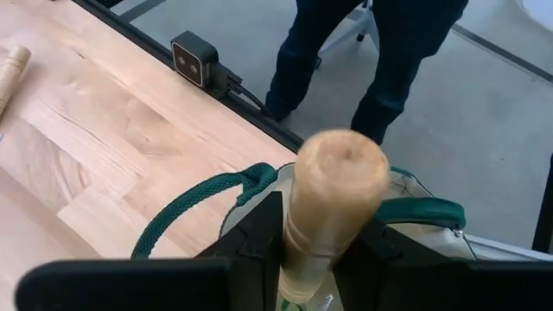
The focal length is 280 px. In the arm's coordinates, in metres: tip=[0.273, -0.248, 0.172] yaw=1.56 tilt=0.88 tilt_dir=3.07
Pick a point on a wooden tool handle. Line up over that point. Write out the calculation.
Wooden tool handle: at (333, 202)
Where the gripper would land: (304, 206)
Error right in the picture ≈ -0.003 m
Error up in the picture ≈ -0.018 m
Picture right, in the arm's axes = (cos(yaw), sin(yaw)) = (cos(1.56), sin(1.56)) = (0.011, 1.000)
Picture up, in the arm's axes = (-sin(yaw), cos(yaw)) = (-1.000, 0.011)
Move = error right × picture right + error up × picture up = -0.003 × (0.011, 1.000) + (-0.018) × (-1.000, 0.011) = (0.018, -0.003) m
New position = tip + move = (0.273, -0.248) + (0.018, -0.003) = (0.291, -0.251) m
Distance to move = √(0.018² + (-0.003)²) = 0.018 m
Lined up to begin with (within 0.02 m)? 0.018 < 0.02, so yes
